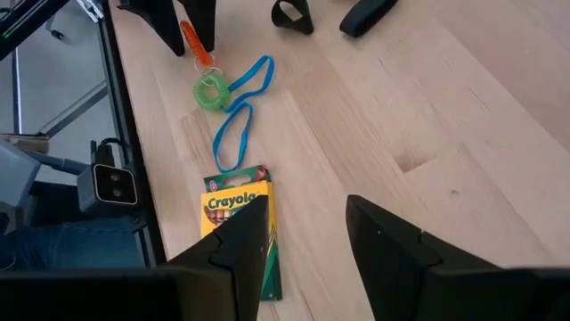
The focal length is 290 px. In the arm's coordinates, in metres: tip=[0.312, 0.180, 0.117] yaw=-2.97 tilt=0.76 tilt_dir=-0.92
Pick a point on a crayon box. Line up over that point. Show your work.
Crayon box: pixel (233, 193)
Spot straight below the gripper: (366, 228)
Error right in the image ≈ -0.114 m
Error up in the image ≈ 0.033 m
Image right, in the arm's axes = (cos(yaw), sin(yaw)) = (cos(-2.97), sin(-2.97)) = (-0.985, -0.171)
Image up, in the arm's axes = (-sin(yaw), cos(yaw)) = (0.171, -0.985)
Move = error right × image right + error up × image up = -0.114 × (-0.985, -0.171) + 0.033 × (0.171, -0.985) = (0.118, -0.013) m
Goal = tip + move = (0.312, 0.180) + (0.118, -0.013) = (0.430, 0.167) m
Distance to move = √(0.118² + (-0.013)²) = 0.119 m
Lined up before the move (within 0.02 m)? 0.119 ≥ 0.02, so no
